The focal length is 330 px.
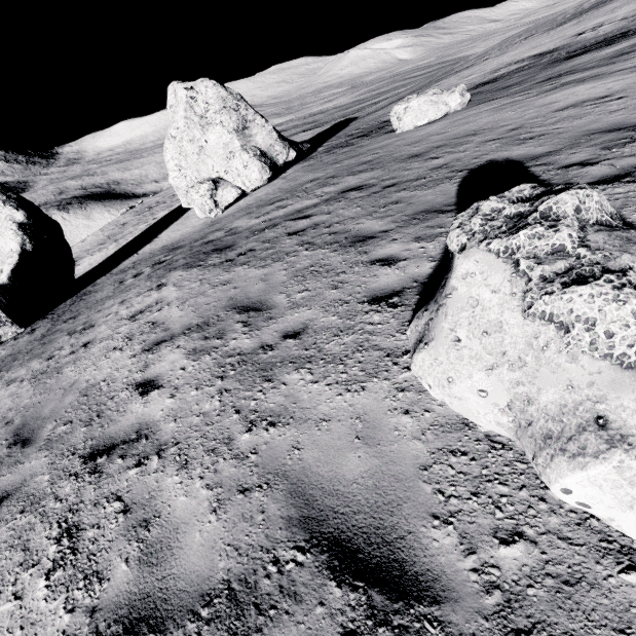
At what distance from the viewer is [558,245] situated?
2436 mm

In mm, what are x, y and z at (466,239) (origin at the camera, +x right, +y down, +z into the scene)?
(1390, -729, 3072)

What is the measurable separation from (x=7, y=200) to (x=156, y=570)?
18.5m

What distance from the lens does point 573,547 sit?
1934 mm

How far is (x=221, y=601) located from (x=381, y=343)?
2686 millimetres

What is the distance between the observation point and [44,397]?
6.23 m

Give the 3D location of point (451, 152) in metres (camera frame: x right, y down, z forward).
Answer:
(3.74, -4.63, 9.24)

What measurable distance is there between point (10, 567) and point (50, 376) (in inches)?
193

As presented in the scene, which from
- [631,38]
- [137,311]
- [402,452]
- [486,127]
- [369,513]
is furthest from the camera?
[631,38]

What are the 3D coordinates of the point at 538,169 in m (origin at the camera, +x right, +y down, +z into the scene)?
(4.27, -2.88, 6.38)

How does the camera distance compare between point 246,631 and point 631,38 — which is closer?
point 246,631

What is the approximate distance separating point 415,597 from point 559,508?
1.08 metres

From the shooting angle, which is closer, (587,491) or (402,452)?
(587,491)

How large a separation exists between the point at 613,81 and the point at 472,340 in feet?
39.9

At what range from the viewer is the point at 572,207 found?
2586 millimetres

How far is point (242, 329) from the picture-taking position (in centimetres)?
510

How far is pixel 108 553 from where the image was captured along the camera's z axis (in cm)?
287

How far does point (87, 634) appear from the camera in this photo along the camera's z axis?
242cm

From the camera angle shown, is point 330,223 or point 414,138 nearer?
point 330,223

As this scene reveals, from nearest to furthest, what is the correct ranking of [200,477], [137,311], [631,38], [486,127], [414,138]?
[200,477] → [137,311] → [486,127] → [414,138] → [631,38]

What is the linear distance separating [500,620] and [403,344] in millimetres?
2343

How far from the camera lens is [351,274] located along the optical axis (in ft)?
17.6

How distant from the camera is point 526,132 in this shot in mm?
8556
